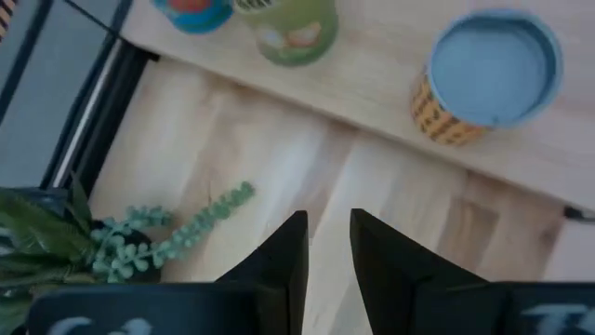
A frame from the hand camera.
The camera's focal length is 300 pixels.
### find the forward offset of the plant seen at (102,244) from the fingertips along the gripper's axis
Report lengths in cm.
10

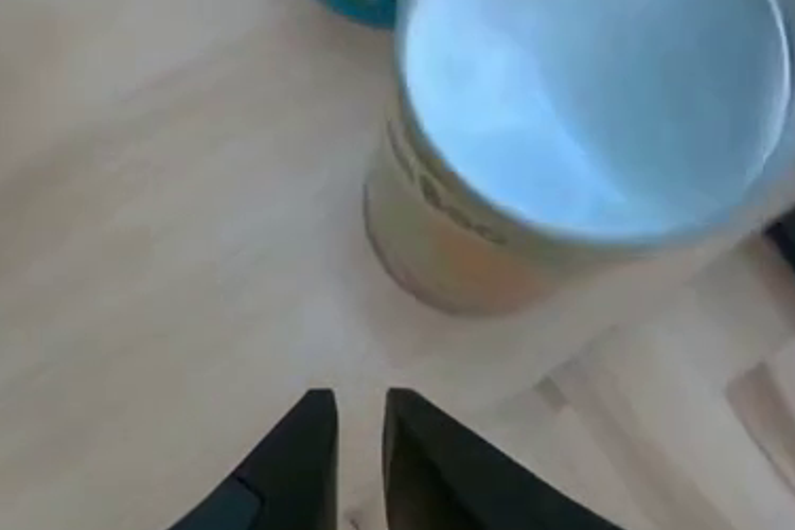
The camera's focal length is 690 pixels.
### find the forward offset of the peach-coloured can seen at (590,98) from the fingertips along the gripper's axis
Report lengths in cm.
2

